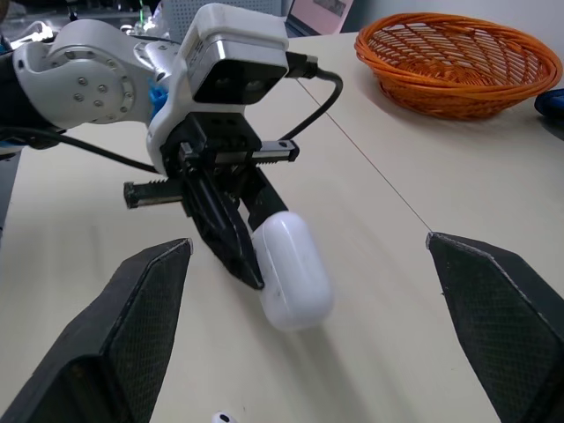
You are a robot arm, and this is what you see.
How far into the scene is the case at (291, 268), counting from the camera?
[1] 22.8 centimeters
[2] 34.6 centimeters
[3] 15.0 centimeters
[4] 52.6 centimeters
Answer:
[3] 15.0 centimeters
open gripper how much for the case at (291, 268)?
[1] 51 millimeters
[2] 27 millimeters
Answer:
[2] 27 millimeters
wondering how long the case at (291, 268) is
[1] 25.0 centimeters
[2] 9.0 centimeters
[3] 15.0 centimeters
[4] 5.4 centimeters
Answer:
[4] 5.4 centimeters
